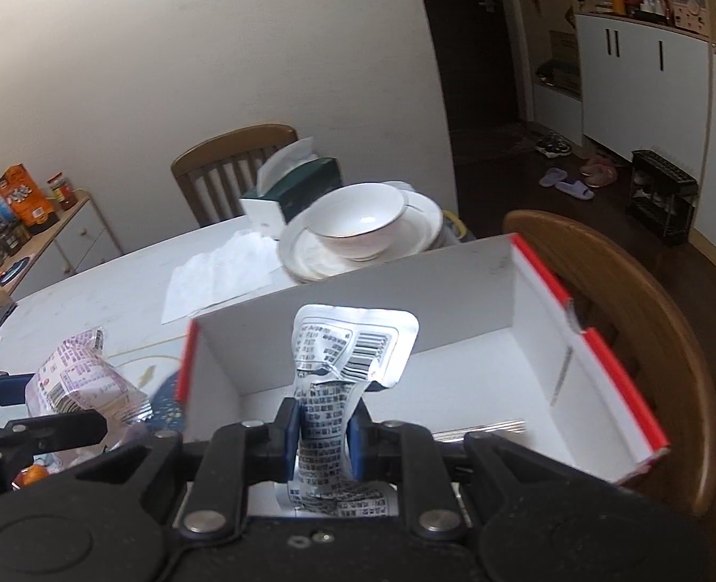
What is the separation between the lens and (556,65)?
207.3 centimetres

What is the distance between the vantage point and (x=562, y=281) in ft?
1.539

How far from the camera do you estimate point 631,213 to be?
5.541 ft

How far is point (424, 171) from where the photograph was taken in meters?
1.358

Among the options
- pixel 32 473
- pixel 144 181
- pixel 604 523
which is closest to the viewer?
pixel 604 523

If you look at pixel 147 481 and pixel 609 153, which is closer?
pixel 147 481

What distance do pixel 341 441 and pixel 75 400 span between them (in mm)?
130

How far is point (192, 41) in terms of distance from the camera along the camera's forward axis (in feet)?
3.172

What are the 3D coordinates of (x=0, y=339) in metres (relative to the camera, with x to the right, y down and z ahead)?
(-0.760, 0.091, 0.590)

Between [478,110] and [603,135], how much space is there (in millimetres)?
1073

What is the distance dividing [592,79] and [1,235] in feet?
9.319

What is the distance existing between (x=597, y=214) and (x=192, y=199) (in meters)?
1.840

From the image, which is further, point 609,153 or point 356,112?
point 609,153

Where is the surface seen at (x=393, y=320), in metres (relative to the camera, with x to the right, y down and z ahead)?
(0.013, 0.011, 0.145)

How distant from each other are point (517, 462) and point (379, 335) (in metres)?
0.076

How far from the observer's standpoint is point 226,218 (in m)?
1.326

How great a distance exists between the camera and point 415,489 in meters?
0.064

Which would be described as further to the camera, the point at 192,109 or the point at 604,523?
the point at 192,109

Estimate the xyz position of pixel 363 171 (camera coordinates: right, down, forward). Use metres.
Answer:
(0.023, -0.412, 1.330)

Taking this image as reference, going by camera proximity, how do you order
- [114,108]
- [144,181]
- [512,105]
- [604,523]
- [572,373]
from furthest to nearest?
[512,105] > [144,181] > [114,108] > [572,373] > [604,523]

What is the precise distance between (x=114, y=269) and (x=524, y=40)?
2.931 metres

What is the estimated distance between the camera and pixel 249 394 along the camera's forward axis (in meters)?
0.365

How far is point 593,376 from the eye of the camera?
211mm
